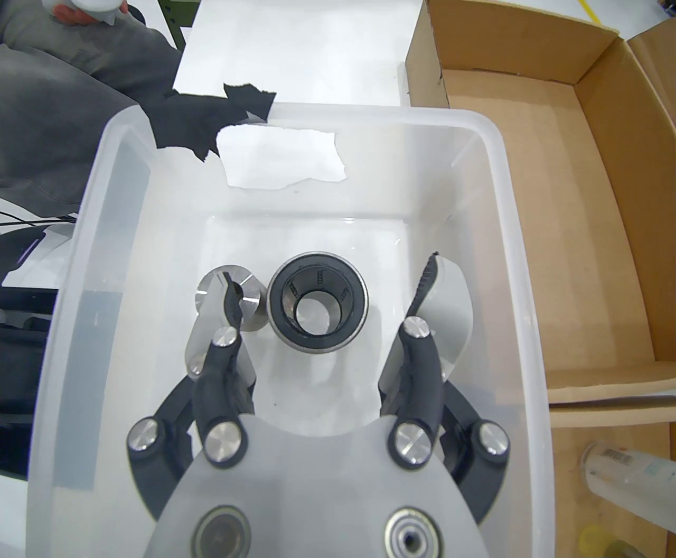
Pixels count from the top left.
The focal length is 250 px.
In the robot's view, is the stubby cylindrical bearing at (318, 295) wider than 9.3 cm? Reply YES or NO. NO
Toward the cardboard box at (581, 103), does the stubby cylindrical bearing need to move up or down in the image? Up
which way does the cardboard box at (581, 103) need to move to get to the stubby cylindrical bearing? left or right? Left
